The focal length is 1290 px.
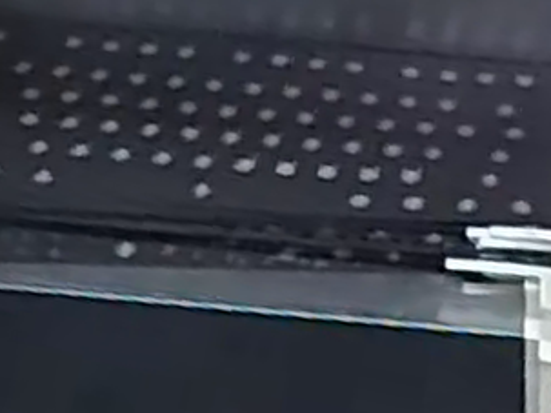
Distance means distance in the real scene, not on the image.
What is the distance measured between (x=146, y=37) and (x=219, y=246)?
15.3cm

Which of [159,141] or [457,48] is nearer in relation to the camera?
[159,141]

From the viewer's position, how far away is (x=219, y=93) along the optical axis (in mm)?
639

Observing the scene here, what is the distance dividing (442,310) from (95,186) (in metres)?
0.168

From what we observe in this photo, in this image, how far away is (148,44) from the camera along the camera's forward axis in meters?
0.675

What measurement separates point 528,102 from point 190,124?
0.546 feet

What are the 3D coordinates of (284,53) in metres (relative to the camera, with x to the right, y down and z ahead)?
(0.005, -0.079, 0.666)

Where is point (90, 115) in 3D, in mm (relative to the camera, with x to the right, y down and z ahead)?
(-88, -43, 627)

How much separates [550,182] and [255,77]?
16.1 centimetres

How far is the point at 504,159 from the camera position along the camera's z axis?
23.49 inches

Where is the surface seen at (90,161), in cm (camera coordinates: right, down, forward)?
(-8.5, -2.1, 60.6)

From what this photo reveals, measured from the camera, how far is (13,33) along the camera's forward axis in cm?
69.5

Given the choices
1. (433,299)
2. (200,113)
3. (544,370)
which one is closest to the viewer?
(544,370)

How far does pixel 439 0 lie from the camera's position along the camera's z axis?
2.234ft

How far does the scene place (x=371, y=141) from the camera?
0.612 meters

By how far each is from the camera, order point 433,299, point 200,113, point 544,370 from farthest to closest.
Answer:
point 200,113 > point 433,299 > point 544,370

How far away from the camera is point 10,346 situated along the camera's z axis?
1.736ft

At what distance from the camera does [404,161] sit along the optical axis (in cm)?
60.0

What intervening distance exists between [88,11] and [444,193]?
0.248m

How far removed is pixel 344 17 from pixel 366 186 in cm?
14.0

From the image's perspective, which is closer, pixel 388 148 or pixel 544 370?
pixel 544 370

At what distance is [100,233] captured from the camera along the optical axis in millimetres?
592

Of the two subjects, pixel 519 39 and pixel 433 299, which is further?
pixel 519 39
